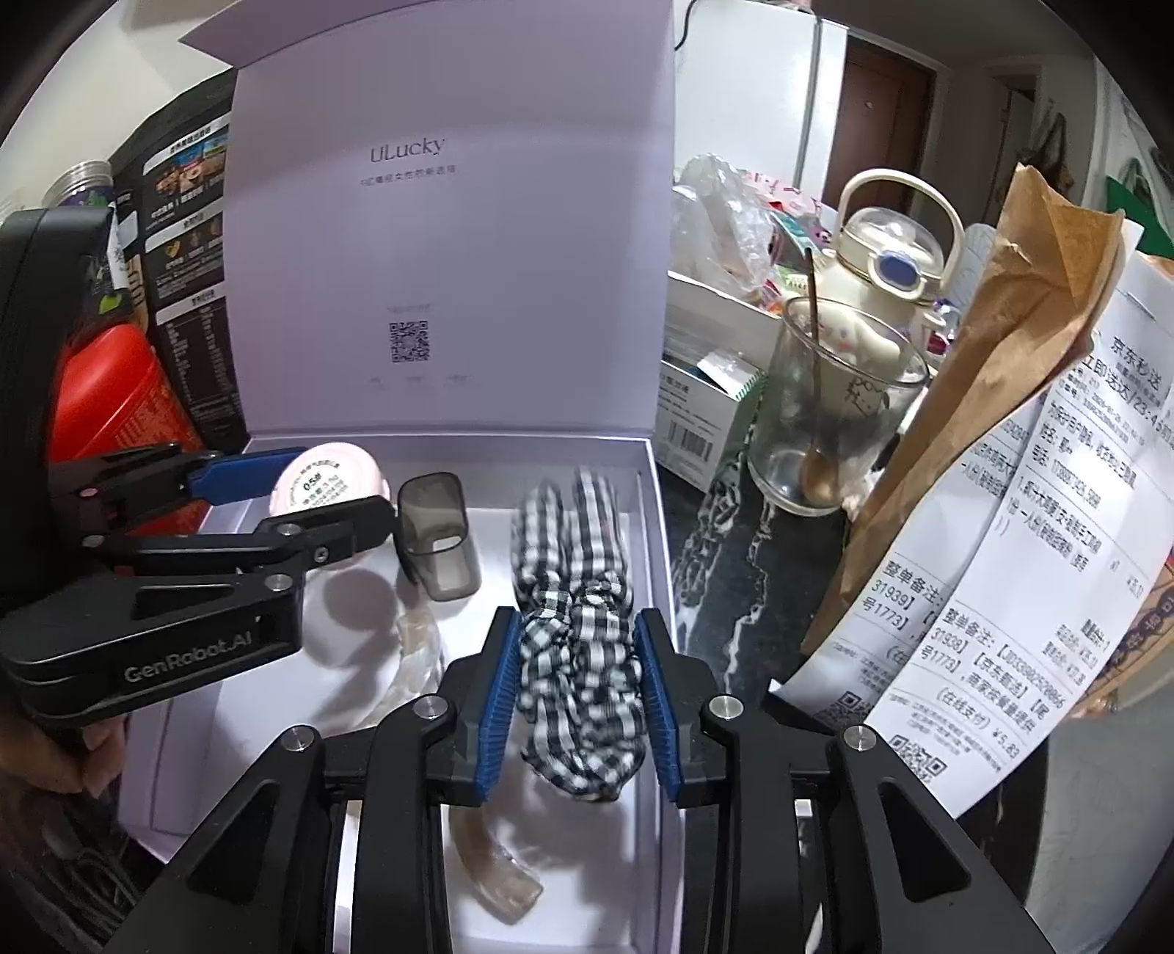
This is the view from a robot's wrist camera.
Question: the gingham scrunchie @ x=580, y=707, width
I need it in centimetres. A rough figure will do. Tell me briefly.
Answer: The estimated width of the gingham scrunchie @ x=580, y=707 is 3 cm.

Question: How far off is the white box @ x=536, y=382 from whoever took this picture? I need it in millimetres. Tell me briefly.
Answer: From where the picture was taken, the white box @ x=536, y=382 is about 192 mm away.

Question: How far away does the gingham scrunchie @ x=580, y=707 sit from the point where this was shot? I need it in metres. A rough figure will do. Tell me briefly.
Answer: The gingham scrunchie @ x=580, y=707 appears at a camera distance of 0.10 m.

